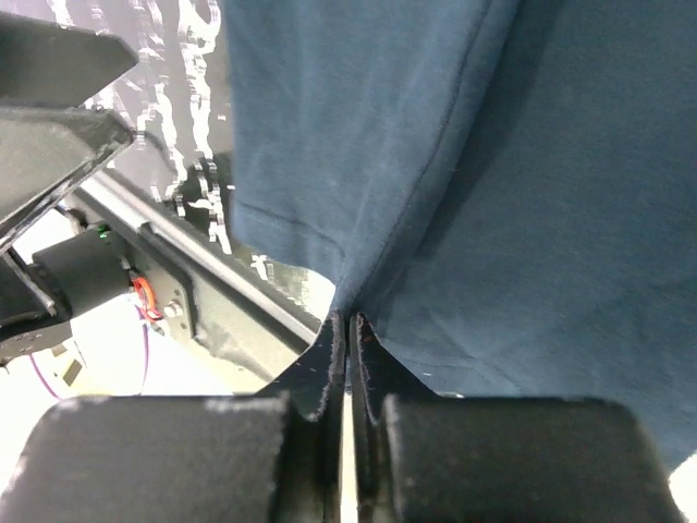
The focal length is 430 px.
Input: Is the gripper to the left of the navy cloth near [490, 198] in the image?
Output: Yes.
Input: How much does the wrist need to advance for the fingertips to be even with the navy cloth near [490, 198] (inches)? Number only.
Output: 1.2
